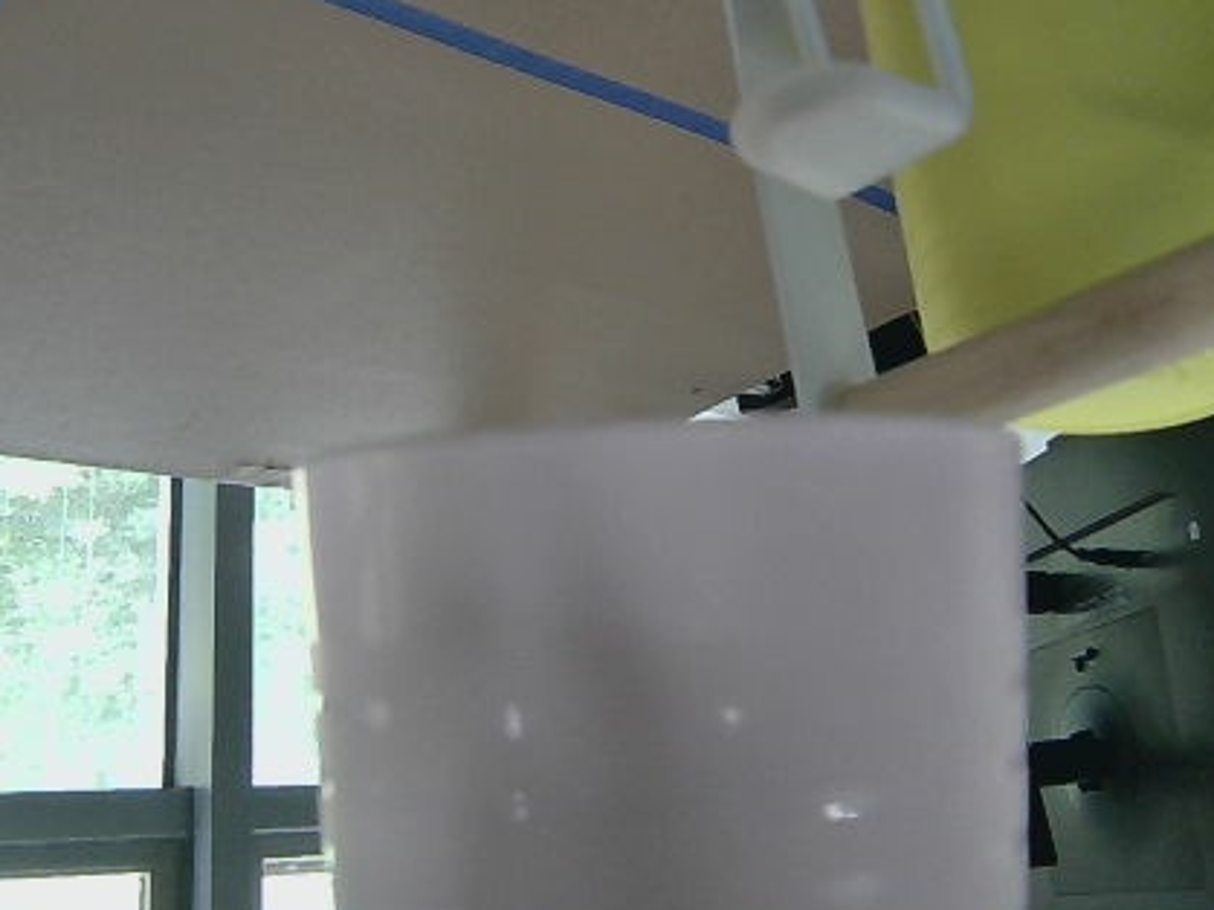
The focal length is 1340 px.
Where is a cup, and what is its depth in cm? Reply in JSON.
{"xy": [676, 688], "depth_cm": 9.2}
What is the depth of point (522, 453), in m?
0.093
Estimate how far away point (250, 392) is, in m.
0.612
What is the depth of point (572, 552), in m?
0.093
